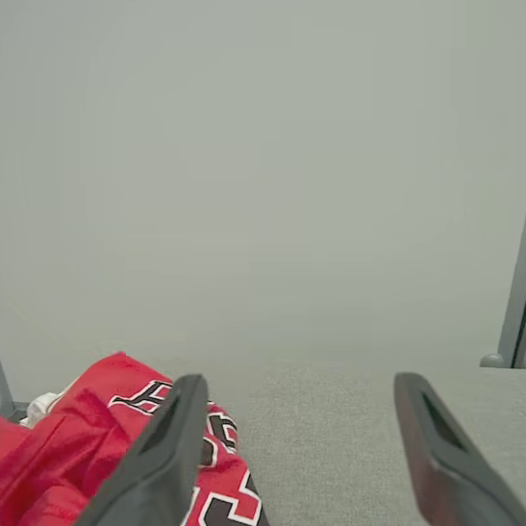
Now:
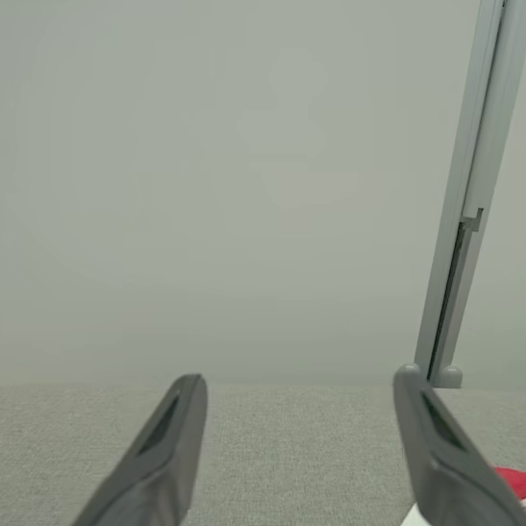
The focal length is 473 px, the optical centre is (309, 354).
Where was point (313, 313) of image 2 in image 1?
[399, 302]
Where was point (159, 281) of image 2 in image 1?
[259, 273]
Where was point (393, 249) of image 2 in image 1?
[479, 241]
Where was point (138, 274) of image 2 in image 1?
[242, 267]
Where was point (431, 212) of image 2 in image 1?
[517, 204]
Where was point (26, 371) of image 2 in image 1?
[143, 354]
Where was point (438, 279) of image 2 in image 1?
[523, 269]
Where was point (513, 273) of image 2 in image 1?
out of view
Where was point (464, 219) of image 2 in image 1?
out of view
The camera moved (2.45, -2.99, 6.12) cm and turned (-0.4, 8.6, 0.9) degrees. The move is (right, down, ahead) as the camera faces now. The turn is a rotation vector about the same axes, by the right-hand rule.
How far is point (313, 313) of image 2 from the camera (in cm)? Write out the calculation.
Match in image 1: (399, 302)
Lens distortion: small
With the camera's turn undone = (399, 302) rotated by (0.4, -8.6, -0.9) degrees = (326, 299)
Disparity in y = 299 - 313 = -14 px
Pixels from centre = 299 - 354 = -55 px
Depth = (focal length * move down - pixels from centre * move ahead) / disparity = (473 * (-2.99) - (-55) * 6.12) / (-14) = (-1414.27 - (-336.6)) / (-14) = -1077.67 / (-14) = 77.0 cm
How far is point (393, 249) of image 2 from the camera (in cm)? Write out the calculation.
Match in image 1: (479, 241)
Lens distortion: small
With the camera's turn undone = (479, 241) rotated by (0.4, -8.6, -0.9) degrees = (401, 240)
Disparity in y = 240 - 249 = -9 px, too small to triangulate
Depth by eye ≈ 73.2 cm
